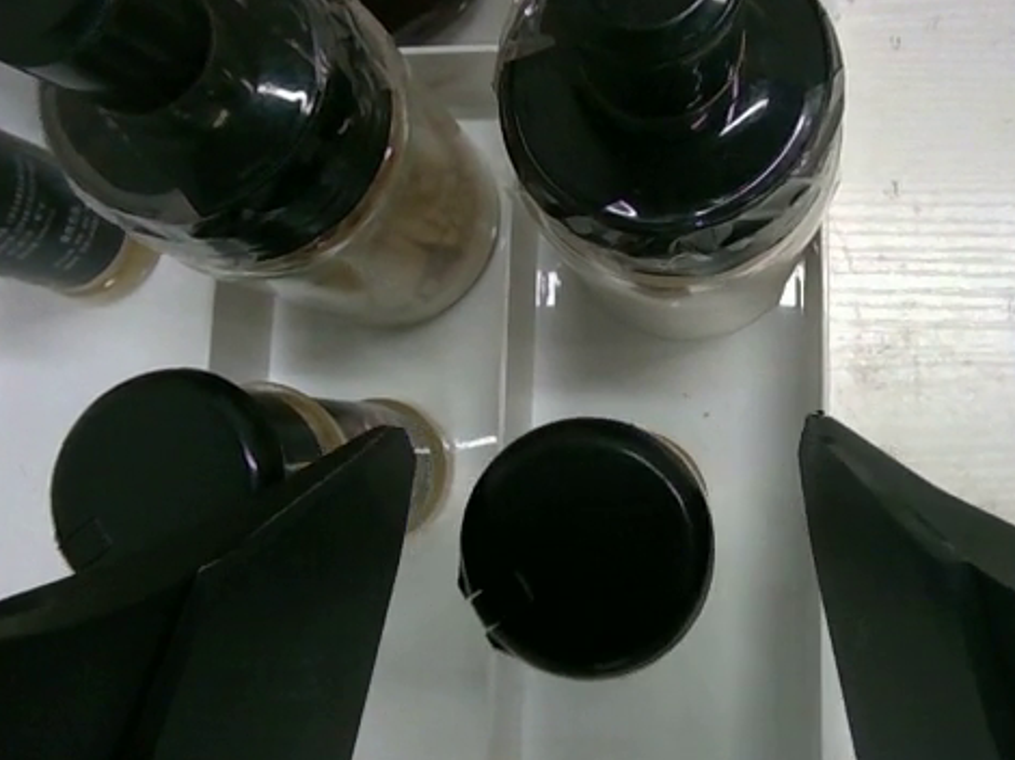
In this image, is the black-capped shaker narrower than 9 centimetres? Yes.
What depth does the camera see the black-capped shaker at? 13.4 centimetres.
